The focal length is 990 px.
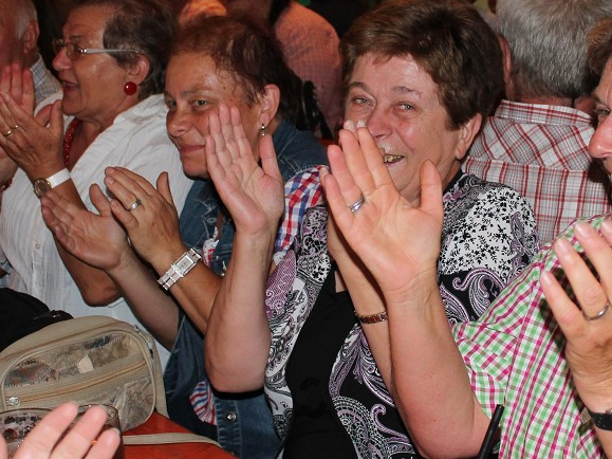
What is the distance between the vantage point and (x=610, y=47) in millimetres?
1690

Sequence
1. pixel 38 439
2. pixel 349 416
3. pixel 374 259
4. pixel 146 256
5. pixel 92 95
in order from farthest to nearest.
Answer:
pixel 92 95 > pixel 146 256 > pixel 349 416 > pixel 374 259 > pixel 38 439

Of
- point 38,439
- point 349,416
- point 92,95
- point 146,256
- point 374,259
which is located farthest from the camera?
point 92,95

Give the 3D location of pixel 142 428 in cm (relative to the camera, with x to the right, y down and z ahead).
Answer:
(-33, 40, 204)

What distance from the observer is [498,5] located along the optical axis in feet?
9.48

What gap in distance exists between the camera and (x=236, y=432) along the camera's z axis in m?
2.40

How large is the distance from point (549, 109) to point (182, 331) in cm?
114

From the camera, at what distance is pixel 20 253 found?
3111 mm

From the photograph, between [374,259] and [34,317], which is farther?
[34,317]

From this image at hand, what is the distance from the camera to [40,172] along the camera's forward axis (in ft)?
9.18

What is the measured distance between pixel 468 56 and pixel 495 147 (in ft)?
1.80

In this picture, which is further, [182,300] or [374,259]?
[182,300]

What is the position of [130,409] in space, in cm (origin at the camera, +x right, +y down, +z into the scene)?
(-35, 36, 204)

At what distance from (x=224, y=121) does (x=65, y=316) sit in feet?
2.19

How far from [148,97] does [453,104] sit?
127 centimetres

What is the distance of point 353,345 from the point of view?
204 centimetres

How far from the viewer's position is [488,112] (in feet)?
7.54

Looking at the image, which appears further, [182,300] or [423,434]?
[182,300]

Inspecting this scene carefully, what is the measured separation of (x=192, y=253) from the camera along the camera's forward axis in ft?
8.07

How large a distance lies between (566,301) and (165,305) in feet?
5.51

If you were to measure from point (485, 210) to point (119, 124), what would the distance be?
135cm

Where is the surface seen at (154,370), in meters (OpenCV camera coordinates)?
(-0.32, 0.30, 2.14)

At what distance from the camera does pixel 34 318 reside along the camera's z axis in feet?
8.26
